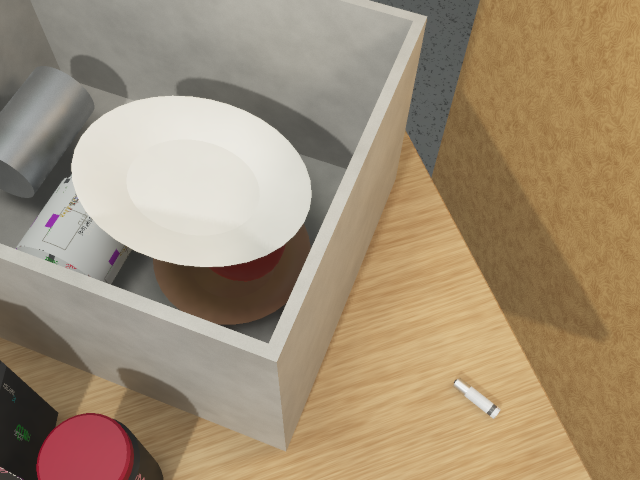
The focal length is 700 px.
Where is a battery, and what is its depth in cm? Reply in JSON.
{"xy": [476, 397], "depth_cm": 60.3}
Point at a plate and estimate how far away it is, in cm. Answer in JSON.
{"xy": [191, 181], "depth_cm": 56.5}
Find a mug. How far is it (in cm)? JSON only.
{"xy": [39, 128], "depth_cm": 63.3}
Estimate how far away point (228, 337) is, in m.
0.404
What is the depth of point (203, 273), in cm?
66.2
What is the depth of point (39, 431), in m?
0.560
